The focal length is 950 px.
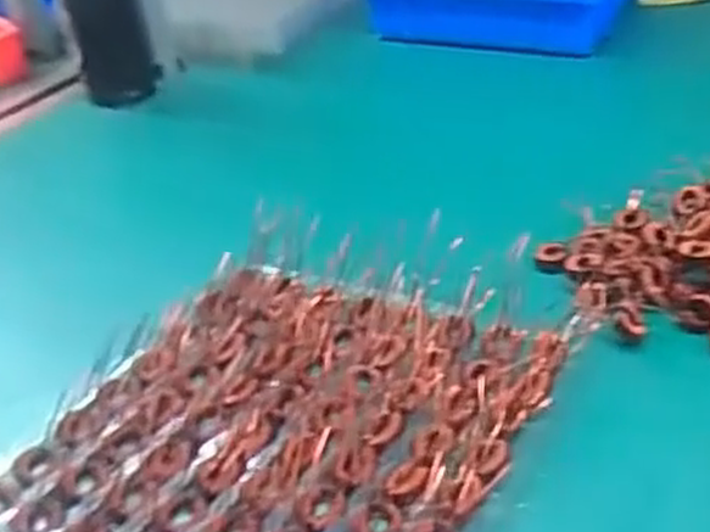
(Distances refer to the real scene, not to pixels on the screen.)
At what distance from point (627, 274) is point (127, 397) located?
344mm

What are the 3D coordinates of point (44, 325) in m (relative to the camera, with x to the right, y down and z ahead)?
(-0.251, 0.051, 0.821)

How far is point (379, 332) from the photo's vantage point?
0.637 meters

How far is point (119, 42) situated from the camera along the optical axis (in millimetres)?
1062

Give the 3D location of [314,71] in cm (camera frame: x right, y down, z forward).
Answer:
(-4.5, -23.4, 119.5)

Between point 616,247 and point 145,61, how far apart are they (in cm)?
61.9

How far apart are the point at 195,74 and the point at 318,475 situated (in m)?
0.716

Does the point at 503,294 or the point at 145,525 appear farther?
the point at 503,294

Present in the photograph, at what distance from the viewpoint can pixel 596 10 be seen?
1084 mm

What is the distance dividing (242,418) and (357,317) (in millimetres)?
115

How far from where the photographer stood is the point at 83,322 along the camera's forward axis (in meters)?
0.835

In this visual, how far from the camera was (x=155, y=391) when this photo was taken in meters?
0.617

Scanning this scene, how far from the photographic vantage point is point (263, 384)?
1.996 feet

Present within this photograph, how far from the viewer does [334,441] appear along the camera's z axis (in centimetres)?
54.4

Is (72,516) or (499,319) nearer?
(72,516)

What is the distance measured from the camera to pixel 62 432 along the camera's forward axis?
0.590m

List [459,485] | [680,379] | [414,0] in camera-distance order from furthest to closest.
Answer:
[414,0] → [680,379] → [459,485]

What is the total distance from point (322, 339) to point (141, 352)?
120 mm

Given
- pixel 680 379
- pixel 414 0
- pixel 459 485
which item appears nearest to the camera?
pixel 459 485

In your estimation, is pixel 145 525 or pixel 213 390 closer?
pixel 145 525

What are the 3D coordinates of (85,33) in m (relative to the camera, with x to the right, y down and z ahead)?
(-0.269, -0.234, 1.042)

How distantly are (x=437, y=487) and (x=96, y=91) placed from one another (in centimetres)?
70.9

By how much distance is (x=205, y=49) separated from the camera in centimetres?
119.4
